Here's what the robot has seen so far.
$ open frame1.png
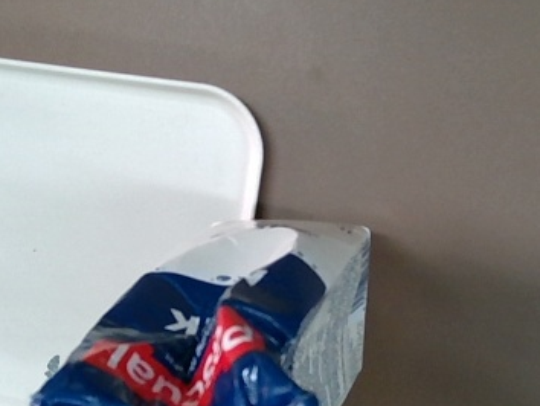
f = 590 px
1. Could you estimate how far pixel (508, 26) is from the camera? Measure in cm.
28.4 cm
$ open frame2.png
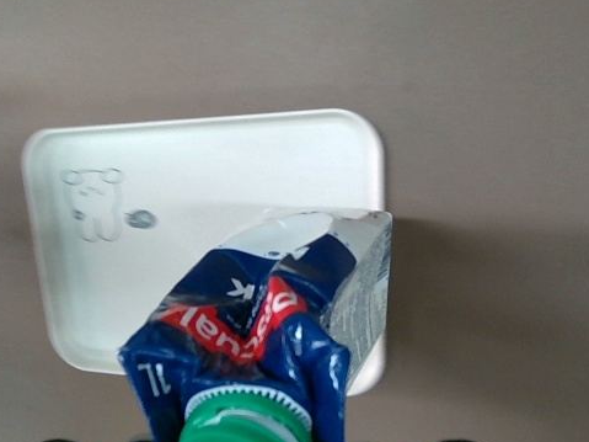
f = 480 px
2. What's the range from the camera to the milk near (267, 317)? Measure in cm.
10.7 cm
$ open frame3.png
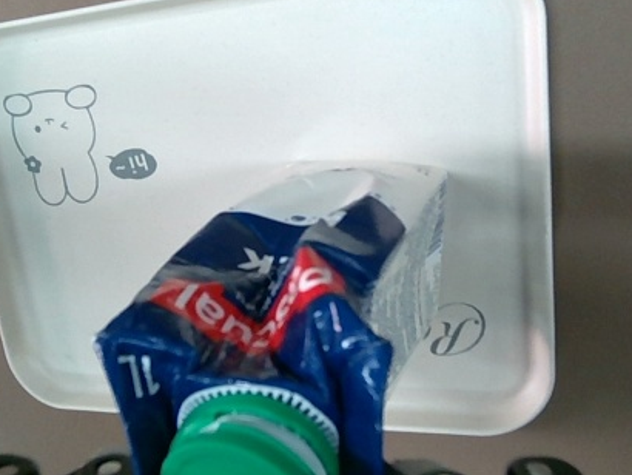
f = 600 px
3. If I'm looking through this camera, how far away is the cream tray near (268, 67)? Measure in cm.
27.7 cm
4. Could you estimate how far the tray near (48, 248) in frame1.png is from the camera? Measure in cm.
33.5 cm
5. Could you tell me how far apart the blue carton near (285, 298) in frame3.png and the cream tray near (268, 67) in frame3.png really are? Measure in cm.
19.2 cm
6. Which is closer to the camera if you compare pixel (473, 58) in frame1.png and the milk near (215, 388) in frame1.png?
the milk near (215, 388) in frame1.png
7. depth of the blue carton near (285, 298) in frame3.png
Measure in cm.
10.8 cm
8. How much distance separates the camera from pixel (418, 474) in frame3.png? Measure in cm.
11.7 cm
